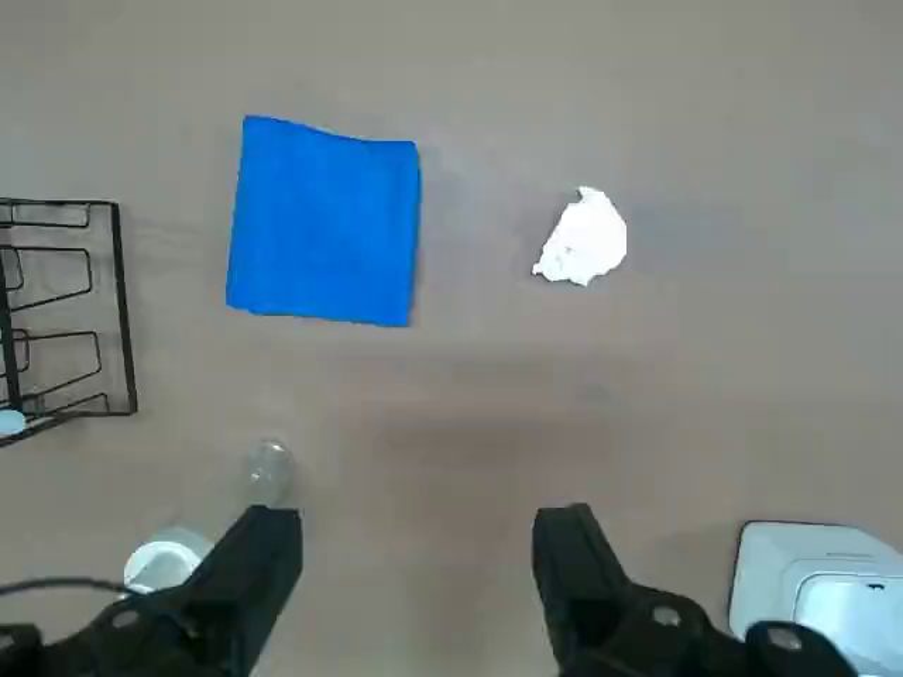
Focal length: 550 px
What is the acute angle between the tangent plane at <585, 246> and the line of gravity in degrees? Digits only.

79

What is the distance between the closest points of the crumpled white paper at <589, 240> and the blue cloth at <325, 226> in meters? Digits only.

0.119

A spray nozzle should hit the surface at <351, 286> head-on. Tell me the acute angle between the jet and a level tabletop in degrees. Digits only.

87

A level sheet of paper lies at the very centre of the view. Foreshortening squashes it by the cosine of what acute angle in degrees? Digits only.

8

